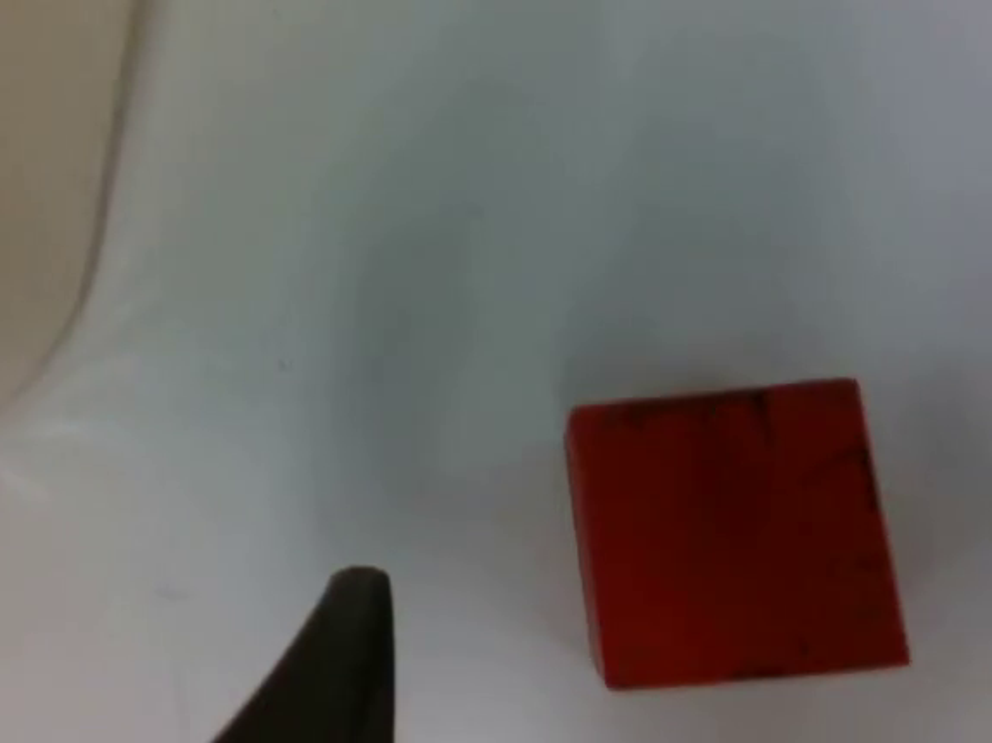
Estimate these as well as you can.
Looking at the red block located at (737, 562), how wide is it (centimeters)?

Maybe 4.9 centimeters.

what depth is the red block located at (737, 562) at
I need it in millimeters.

It's roughly 174 millimeters from the lens.

